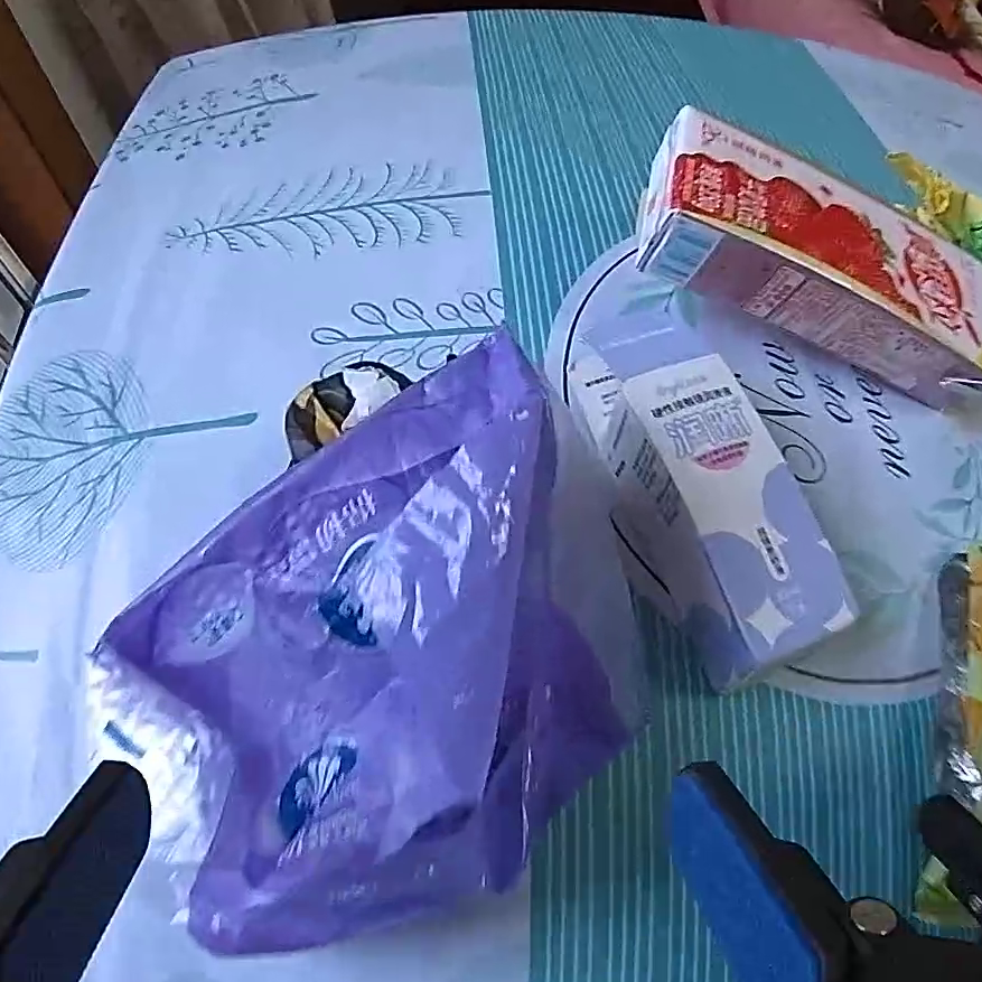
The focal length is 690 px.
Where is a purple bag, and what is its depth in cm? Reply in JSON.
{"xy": [382, 666], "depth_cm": 13.7}
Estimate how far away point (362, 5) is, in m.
0.737
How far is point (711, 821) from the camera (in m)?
0.095
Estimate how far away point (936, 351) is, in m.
0.168
